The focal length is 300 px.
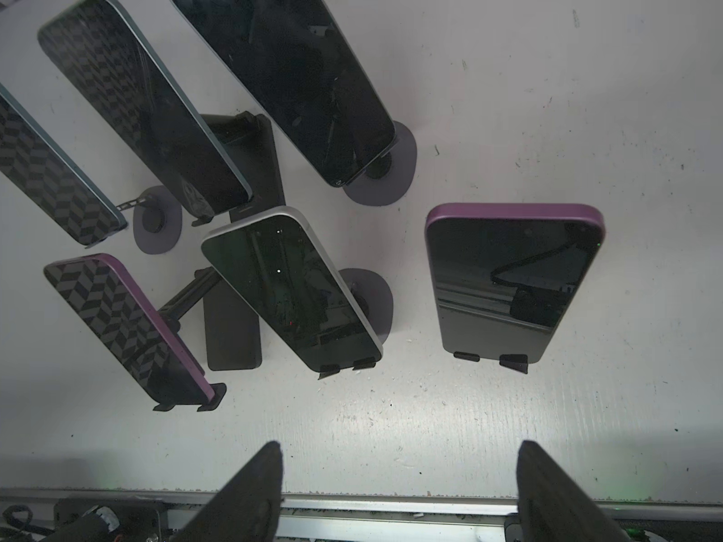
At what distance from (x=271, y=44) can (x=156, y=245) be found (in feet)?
1.075

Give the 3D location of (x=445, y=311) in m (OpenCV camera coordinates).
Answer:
(0.053, 0.024, 0.181)

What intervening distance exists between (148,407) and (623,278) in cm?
56.0

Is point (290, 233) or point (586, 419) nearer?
point (290, 233)

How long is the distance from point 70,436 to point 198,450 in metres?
0.240

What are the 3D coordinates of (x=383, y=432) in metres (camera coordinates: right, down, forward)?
(0.024, 0.156, 0.302)

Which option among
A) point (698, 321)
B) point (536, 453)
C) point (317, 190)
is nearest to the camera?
point (536, 453)

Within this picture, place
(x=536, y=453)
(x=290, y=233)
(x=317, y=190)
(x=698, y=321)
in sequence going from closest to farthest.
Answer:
(x=536, y=453) < (x=290, y=233) < (x=698, y=321) < (x=317, y=190)

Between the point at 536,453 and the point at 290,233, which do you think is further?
the point at 290,233

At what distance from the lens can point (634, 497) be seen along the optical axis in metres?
0.220

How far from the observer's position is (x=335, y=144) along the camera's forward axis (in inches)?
9.63

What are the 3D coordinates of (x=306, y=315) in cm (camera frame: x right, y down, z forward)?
(-3.8, 3.2, 22.3)

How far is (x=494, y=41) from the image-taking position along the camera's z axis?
0.281 m

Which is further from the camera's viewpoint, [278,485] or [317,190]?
[317,190]

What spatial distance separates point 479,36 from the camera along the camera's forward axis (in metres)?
0.286

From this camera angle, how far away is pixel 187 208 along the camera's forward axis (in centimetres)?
31.1

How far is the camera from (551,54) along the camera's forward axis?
261 millimetres

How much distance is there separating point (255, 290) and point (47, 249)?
508 mm

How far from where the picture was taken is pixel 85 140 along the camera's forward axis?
0.489 metres

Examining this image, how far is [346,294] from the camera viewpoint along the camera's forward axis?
0.685 feet

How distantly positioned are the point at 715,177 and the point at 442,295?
250 mm

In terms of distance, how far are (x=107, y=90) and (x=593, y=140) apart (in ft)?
1.263

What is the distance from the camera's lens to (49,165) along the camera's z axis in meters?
0.321
